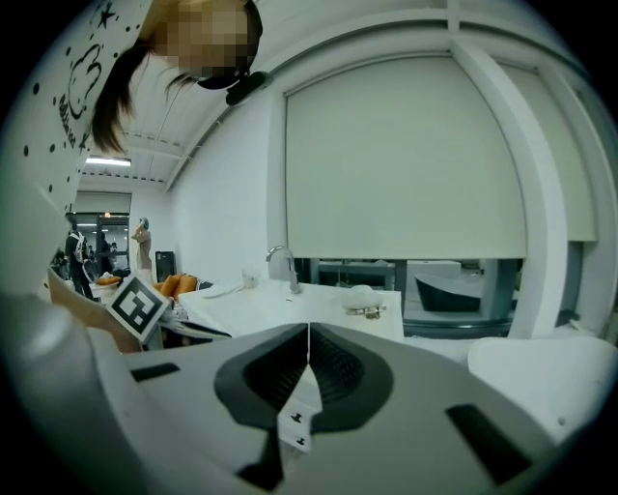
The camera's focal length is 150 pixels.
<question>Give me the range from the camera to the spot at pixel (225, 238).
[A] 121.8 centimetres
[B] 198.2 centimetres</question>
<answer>A</answer>
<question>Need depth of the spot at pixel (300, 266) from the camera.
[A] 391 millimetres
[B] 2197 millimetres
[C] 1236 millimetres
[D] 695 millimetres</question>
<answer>C</answer>
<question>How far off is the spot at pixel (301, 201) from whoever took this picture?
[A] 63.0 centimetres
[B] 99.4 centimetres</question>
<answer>B</answer>
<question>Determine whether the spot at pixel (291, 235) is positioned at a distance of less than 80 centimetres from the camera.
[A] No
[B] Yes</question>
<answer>A</answer>
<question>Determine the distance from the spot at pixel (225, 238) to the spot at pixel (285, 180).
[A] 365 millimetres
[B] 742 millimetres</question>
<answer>B</answer>
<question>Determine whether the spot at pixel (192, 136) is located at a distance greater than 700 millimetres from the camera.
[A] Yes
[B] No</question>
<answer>A</answer>
